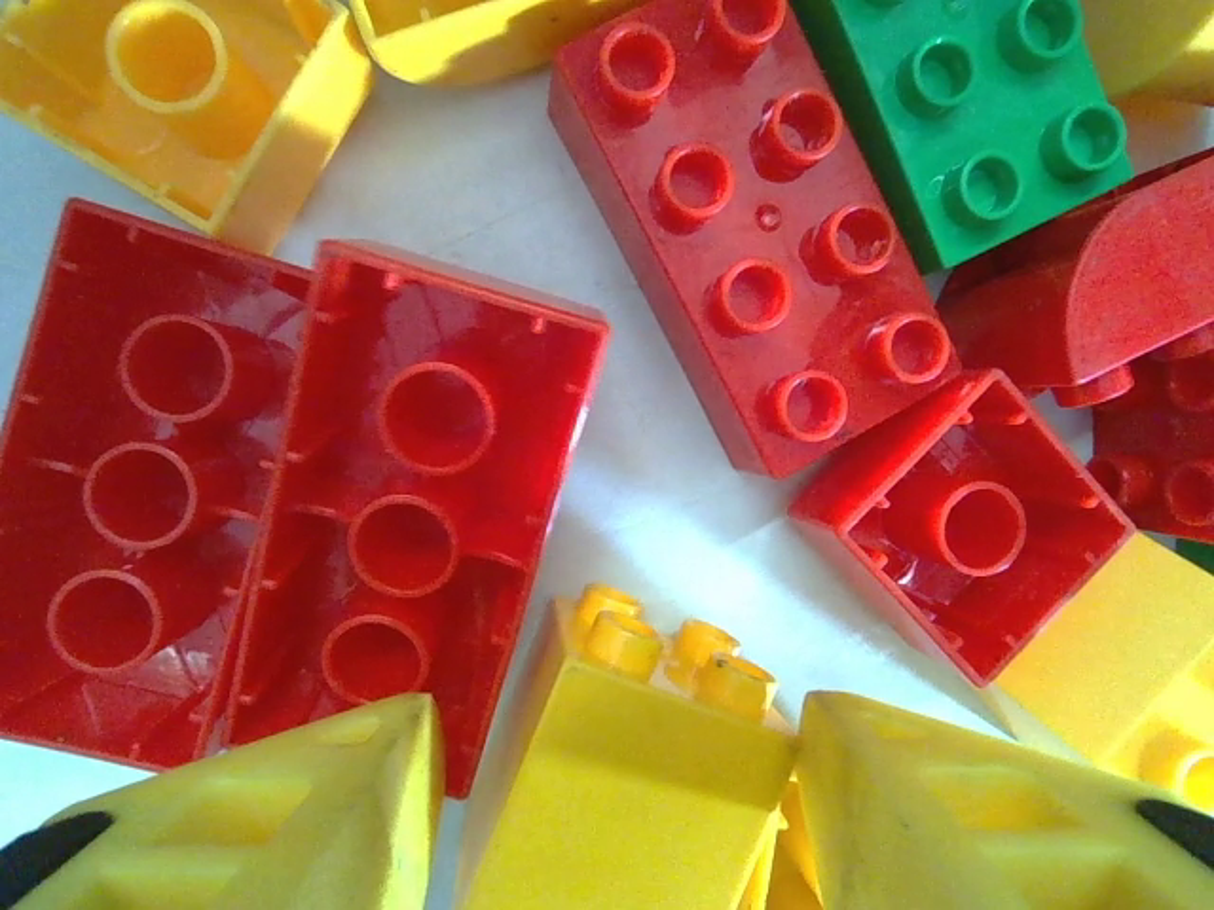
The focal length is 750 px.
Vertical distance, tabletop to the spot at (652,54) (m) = 0.02
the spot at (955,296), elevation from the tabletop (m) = 0.00
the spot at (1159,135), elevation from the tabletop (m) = 0.00
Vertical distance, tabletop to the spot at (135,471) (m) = 0.02
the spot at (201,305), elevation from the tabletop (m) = 0.02
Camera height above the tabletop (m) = 0.12
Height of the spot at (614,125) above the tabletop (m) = 0.02
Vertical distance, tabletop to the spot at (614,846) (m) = 0.03
